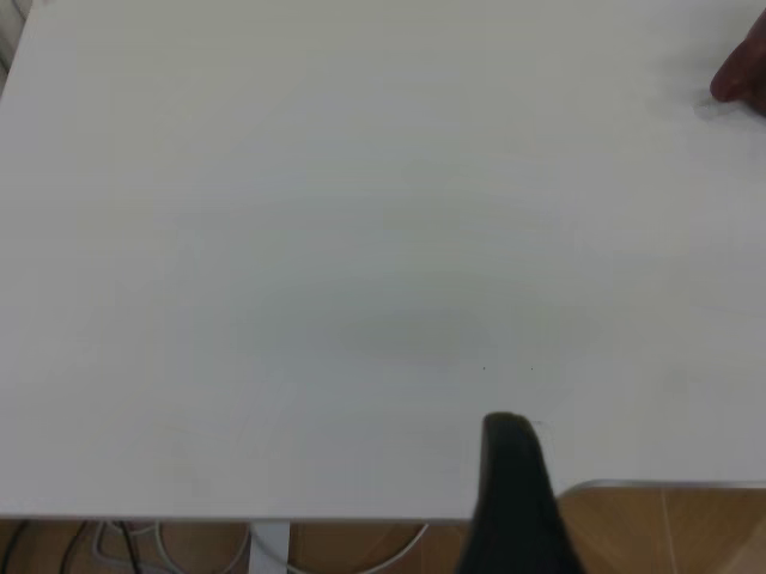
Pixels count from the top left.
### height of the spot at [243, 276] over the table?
0.0 cm

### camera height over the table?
45.4 cm

